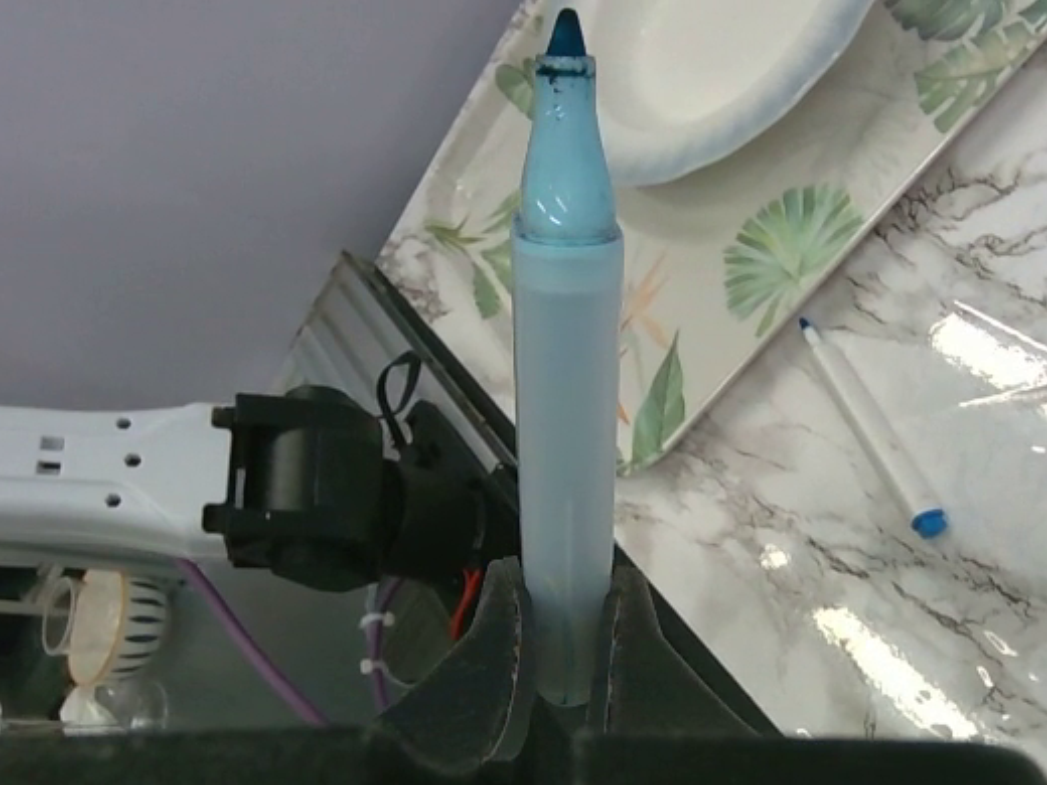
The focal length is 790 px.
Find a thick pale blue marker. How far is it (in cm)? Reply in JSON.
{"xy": [564, 222], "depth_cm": 8.9}
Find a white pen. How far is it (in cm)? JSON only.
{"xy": [852, 397], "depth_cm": 32.5}
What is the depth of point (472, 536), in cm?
43.6
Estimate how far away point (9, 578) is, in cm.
209.2
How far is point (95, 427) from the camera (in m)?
0.333
